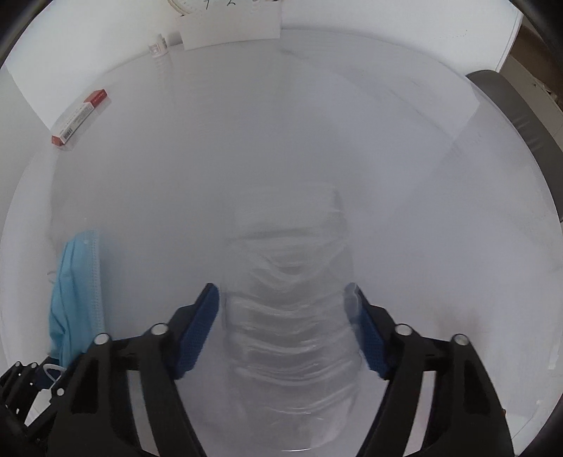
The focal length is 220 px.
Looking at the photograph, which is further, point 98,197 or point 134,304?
point 98,197

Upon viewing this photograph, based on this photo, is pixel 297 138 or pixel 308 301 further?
pixel 297 138

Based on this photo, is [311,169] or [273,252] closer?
[273,252]

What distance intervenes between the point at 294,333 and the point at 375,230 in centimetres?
9.0

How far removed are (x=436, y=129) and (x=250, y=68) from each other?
0.25 m

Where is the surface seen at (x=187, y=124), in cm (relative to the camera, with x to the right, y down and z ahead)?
(-9.7, -11.1, 19.3)

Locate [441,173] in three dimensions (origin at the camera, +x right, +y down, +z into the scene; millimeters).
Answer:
(158, -58, 166)

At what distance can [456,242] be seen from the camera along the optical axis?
0.14 m

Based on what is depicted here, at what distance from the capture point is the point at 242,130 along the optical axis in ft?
0.61

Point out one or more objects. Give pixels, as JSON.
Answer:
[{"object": "white card", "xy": [232, 27]}, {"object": "crushed clear plastic bottle", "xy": [291, 316]}, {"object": "grey chair", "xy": [520, 116]}]

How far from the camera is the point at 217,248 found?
0.14 metres

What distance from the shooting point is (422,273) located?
0.440 ft

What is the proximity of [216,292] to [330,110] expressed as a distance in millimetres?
196

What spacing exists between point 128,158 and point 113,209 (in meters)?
0.06

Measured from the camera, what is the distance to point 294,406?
0.347ft

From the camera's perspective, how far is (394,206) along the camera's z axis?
0.504 ft

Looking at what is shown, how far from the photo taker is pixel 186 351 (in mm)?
71

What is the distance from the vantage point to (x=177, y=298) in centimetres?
13.3
